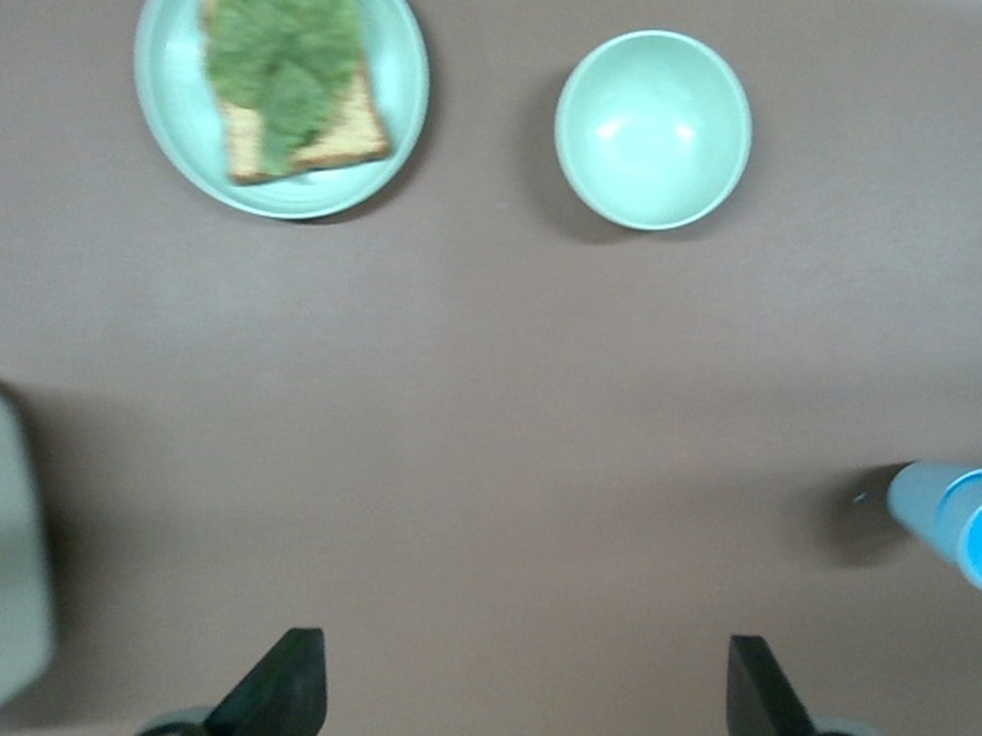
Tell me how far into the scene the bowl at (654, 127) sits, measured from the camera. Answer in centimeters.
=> The bowl at (654, 127) sits about 52.0 centimeters away.
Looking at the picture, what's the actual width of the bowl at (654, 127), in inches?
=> Somewhere near 5.5 inches.
